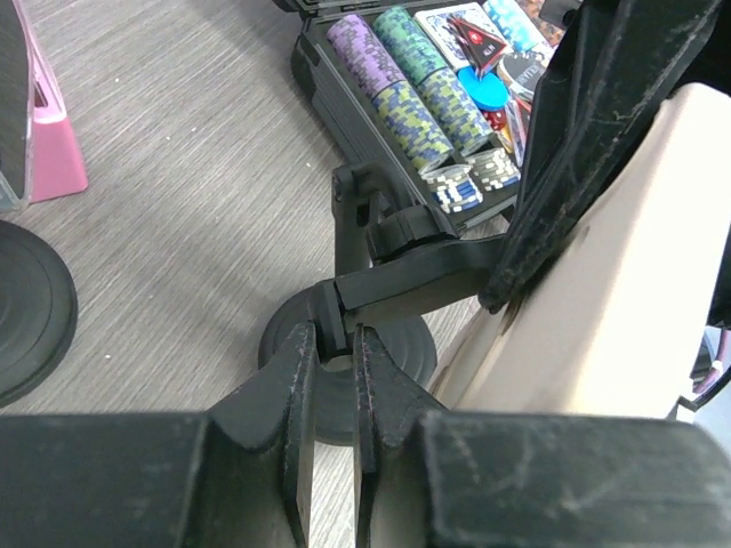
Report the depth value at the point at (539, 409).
Roughly 7.0 centimeters.
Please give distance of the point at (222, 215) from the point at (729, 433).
Roughly 51.9 centimeters.
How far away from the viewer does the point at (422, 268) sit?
Roughly 13.8 centimeters.
